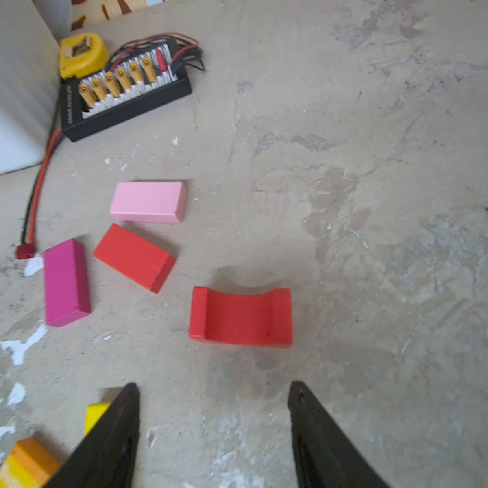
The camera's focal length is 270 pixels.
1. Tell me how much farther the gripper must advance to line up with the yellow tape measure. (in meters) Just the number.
0.312
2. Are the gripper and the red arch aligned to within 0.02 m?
nope
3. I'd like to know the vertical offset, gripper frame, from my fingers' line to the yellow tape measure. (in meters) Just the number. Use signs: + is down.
-0.128
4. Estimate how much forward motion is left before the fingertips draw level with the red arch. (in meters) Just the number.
0.070
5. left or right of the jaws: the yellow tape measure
left
